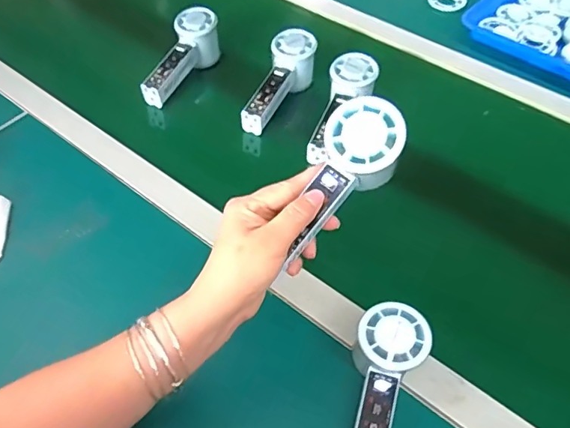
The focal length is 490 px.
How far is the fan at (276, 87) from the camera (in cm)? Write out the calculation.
Edges: (305, 30), (258, 136)
Physical span ≈ 15.0 cm
Span in the image = √((305 − 258)² + (136 − 30)²) = 116 px
Distance from the camera = focal length × physical span / span in the image = 490 × 15.0 / 116 = 63.4 cm
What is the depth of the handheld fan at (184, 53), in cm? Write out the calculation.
Edges: (210, 10), (159, 109)
Physical span ≈ 15.5 cm
Span in the image = √((210 − 159)² + (109 − 10)²) = 111 px
Distance from the camera = focal length × physical span / span in the image = 490 × 15.5 / 111 = 68.4 cm
